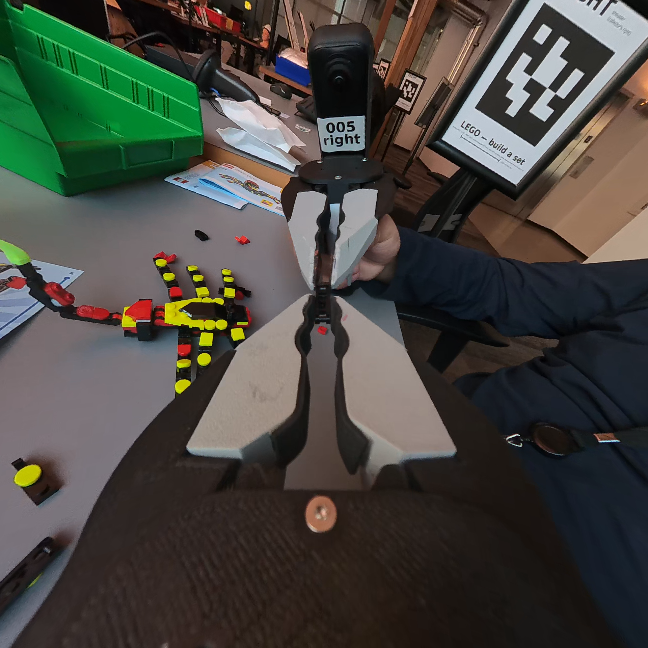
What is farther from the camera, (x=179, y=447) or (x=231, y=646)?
(x=179, y=447)

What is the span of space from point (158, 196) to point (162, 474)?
366 millimetres

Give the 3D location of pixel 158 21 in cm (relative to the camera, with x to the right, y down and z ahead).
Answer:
(-164.3, -301.3, 270.4)

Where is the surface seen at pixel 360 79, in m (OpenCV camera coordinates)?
(0.026, -0.175, 0.194)

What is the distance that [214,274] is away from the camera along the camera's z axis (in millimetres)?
265

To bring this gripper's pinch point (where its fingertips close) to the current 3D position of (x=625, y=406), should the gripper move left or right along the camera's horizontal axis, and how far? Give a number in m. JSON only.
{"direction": "right", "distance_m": 0.291}

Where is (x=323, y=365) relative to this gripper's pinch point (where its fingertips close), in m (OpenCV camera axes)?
(0.000, 0.050, 0.079)

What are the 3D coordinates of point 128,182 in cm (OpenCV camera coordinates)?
(-23.7, -17.2, 32.9)

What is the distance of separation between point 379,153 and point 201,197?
405.4cm

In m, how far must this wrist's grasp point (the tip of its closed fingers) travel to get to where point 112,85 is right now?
0.484

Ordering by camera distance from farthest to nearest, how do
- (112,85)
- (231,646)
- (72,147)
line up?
(112,85)
(72,147)
(231,646)

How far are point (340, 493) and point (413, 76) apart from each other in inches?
149.65

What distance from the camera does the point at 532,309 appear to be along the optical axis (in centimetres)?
39.7

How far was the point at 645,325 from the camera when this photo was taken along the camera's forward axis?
303 millimetres

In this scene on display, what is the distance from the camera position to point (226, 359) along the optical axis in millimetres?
91

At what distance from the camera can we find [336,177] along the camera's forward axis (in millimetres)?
225

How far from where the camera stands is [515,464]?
61mm

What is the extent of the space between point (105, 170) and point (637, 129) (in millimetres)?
6820

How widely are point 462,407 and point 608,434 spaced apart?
282 mm

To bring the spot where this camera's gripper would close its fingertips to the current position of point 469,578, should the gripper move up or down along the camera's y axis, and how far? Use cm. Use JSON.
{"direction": "down", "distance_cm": 5.5}

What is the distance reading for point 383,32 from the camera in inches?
152.05

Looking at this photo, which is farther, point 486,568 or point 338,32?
point 338,32

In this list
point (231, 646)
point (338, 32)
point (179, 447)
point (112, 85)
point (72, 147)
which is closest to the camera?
point (231, 646)

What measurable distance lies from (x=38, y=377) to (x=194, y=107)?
387mm

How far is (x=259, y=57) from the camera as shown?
472.1cm

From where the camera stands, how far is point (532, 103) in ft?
1.734
